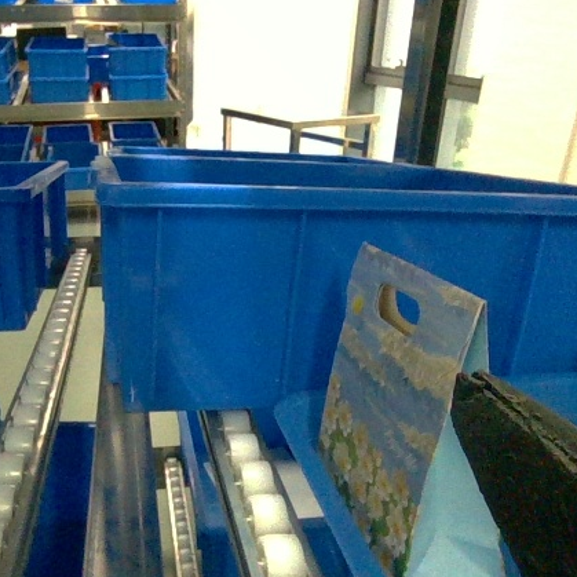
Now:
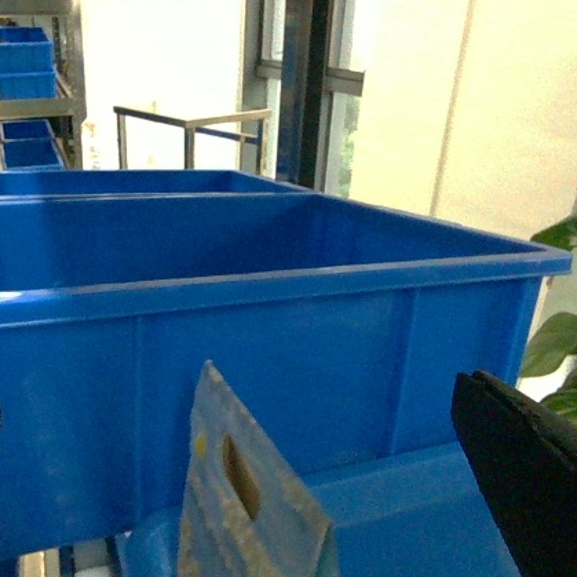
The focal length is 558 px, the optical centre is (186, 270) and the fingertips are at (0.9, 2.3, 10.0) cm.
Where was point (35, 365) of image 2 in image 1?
[219, 244]
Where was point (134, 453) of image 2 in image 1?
[286, 333]
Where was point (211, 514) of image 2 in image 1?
[367, 350]
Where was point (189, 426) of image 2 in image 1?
[343, 299]
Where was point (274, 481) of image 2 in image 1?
[434, 296]
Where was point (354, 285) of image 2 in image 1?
[489, 207]
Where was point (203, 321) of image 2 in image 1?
[354, 224]
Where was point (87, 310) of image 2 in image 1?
[265, 201]
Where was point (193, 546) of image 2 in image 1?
[342, 393]
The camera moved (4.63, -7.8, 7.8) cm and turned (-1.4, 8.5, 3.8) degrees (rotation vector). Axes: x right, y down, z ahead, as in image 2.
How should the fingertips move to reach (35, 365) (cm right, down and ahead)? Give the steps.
In image 1: (219, 244)
Lens distortion: small
With the camera's turn undone = (219, 244) rotated by (1.4, -8.5, -3.8) degrees = (134, 231)
Shift in y = 231 - 365 = -134 px
Pixels from centre = 231 - 270 = -39 px
Depth = (focal length * move down - pixels from centre * move ahead) / shift = (558 * (-7.8) - (-39) * 7.8) / (-134) = (-4352.4 - (-304.2)) / (-134) = -4048.2 / (-134) = 30.2 cm
Right of the camera = (x - centre x) * depth / focal length = (35 - 186) * 30.2 / 558 = -8.2 cm
Down from the camera = (y - centre y) * depth / focal length = (365 - 270) * 30.2 / 558 = 5.1 cm
Offset = (right, down, depth) - fingertips = (-8.2, 5.1, 30.2) - (0.9, 2.3, 10.0) = (-9.1, 2.8, 20.2) cm
Between the fingers? no
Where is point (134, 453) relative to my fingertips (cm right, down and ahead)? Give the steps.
In image 1: (286, 333)
Lens distortion: small
With the camera's turn undone = (286, 333) rotated by (1.4, -8.5, -3.8) degrees = (206, 314)
Shift in y = 314 - 453 = -139 px
Pixels from centre = 314 - 270 = 44 px
Depth = (focal length * move down - pixels from centre * move ahead) / shift = (558 * (-7.8) - 44 * 7.8) / (-139) = (-4352.4 - 343.2) / (-139) = -4695.6 / (-139) = 33.8 cm
Right of the camera ≈ -3.2 cm
Down from the camera ≈ 11.2 cm
Offset = (right, down, depth) - fingertips = (-3.2, 11.2, 33.8) - (0.9, 2.3, 10.0) = (-4.1, 8.9, 23.8) cm
Between the fingers? no
